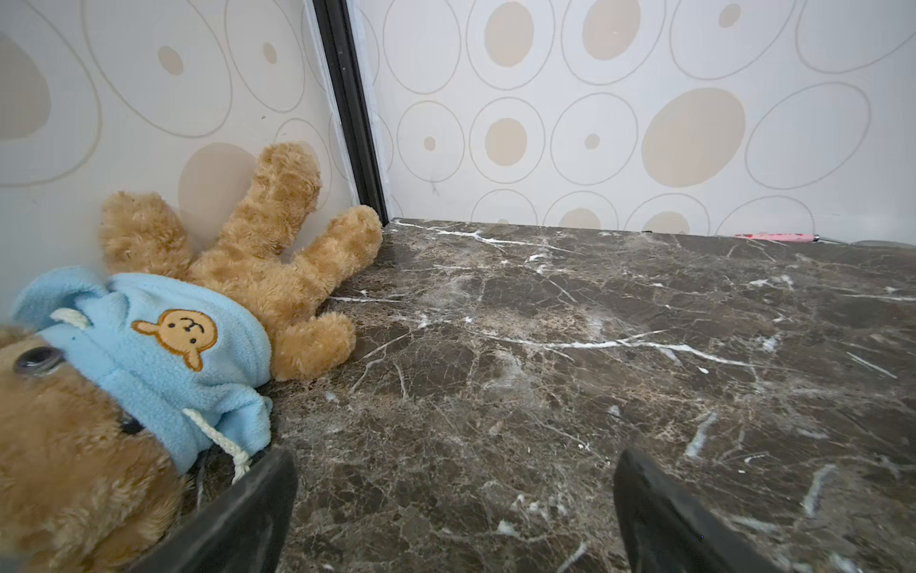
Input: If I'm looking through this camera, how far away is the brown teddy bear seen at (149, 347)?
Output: Around 17.2cm.
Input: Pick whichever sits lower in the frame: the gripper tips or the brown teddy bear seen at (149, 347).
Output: The gripper tips are lower in the frame.
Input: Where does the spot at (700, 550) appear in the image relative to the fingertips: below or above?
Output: The spot at (700, 550) appears below the fingertips in the image.
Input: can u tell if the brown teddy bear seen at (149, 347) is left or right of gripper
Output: Should be left.
